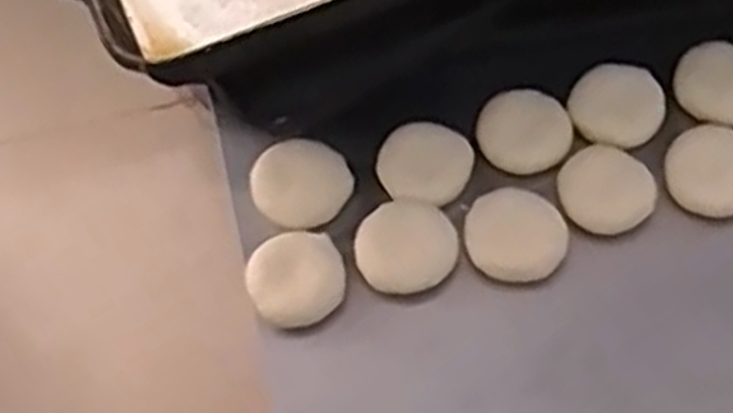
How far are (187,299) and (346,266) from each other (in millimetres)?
1307

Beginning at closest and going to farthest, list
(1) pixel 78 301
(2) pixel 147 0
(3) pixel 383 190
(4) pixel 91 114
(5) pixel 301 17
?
(5) pixel 301 17 → (2) pixel 147 0 → (3) pixel 383 190 → (4) pixel 91 114 → (1) pixel 78 301

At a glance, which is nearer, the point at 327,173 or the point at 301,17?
the point at 301,17

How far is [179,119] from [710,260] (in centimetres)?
123.9

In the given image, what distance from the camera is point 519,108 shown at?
73.6 centimetres

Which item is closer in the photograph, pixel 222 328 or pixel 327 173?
pixel 327 173

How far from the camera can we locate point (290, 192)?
0.722m

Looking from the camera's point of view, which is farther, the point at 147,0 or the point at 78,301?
the point at 78,301

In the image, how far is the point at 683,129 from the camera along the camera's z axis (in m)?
0.733

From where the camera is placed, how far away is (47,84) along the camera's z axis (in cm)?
169.0

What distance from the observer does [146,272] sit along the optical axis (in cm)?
192.9

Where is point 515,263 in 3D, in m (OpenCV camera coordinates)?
(0.102, 0.039, 0.690)

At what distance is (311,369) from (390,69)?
0.215m

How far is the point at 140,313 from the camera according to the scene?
1962mm

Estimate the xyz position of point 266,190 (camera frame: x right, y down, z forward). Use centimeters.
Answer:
(-7.1, -1.1, 72.3)

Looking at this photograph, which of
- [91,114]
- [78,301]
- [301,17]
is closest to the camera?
[301,17]

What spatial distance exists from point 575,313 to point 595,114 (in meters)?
0.151

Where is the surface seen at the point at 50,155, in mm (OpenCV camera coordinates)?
(-539, -87, 1735)

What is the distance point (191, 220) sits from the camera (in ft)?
6.235

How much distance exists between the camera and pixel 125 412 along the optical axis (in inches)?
80.21

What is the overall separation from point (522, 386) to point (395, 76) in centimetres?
23.2

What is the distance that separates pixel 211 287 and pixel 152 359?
184 mm

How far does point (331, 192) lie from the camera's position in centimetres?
72.6
